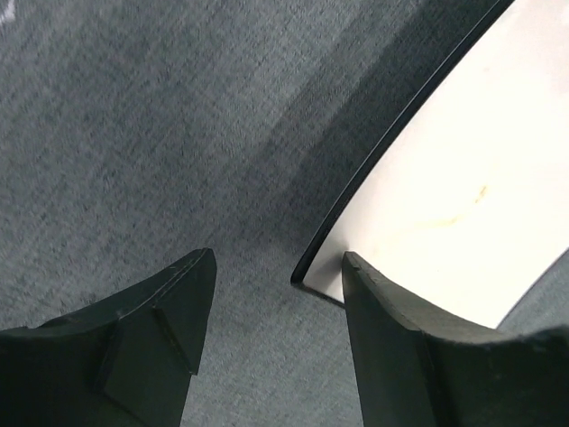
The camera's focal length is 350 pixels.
How far is it from pixel (169, 144) over to pixel (171, 243), in cm? A rough figure will do. Just the number. 4
If you measured from the camera, how much farther would pixel (276, 29) be than pixel (114, 322), in cm? A rough figure will do. Just the number. 6
Based on this photo, what's the distance between pixel (114, 322) and pixel (22, 55), in cm? A rough figure will do. Just the number. 9
Depth to pixel (4, 224), please. Give it in cm. A rough figure will do. Just the number. 13
Compute the depth of pixel (502, 72) in camera coordinates. Give it in cm. A rough figure will do. Just the number. 16
Tell me how far into the scene pixel (169, 144) sits, measured from the camera. Give it in cm. A rough figure will do. Just the number. 13
